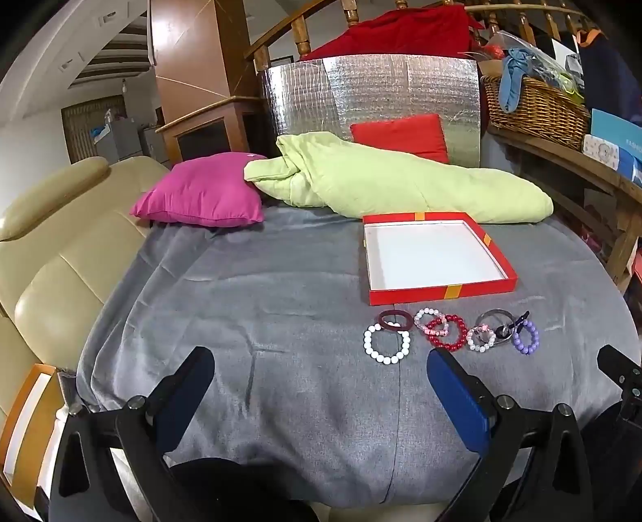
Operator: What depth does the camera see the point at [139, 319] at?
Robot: 17.1 inches.
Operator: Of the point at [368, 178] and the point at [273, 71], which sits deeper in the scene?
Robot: The point at [273, 71].
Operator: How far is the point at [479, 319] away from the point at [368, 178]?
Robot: 15.9 inches.
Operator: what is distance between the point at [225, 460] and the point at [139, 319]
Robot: 15.3 inches.
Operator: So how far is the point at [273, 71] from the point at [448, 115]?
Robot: 32.7 inches.
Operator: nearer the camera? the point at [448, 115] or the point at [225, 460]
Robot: The point at [225, 460].
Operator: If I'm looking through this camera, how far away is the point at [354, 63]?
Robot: 33.6 inches.
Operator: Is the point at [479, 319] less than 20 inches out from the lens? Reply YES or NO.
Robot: YES.
